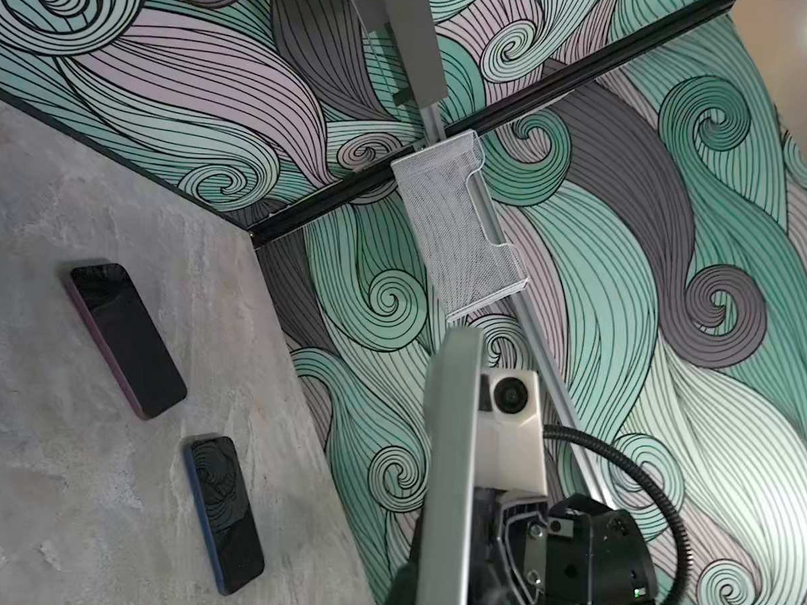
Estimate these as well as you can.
Input: Give me the width of the phone at [101, 290], please.
Output: Around 6.2 centimeters.
Input: What's the distance from my viewpoint to the phone at [101, 290]?
Output: Around 43.1 centimeters.
